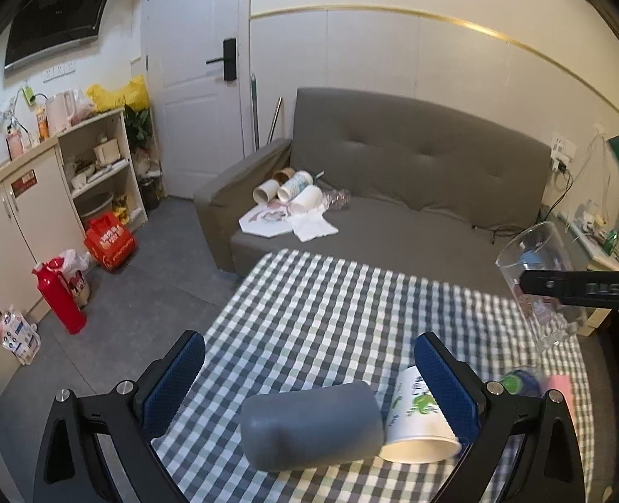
How much farther off is point (235, 119) than point (432, 119)?
=> ~41.7 cm
Point (425, 419) or point (189, 303): which one is nearer the camera?
=> point (425, 419)
What's the 3D distance point (189, 303) to point (353, 229)?
=> ~72.1 cm
point (353, 229) further than 34 cm from cam
Reply YES or NO.
=> YES
What's the distance from my viewpoint to point (442, 71)?
=> ~75.6 cm
Point (315, 457) is how far from the camera?
=> ~13.8 cm
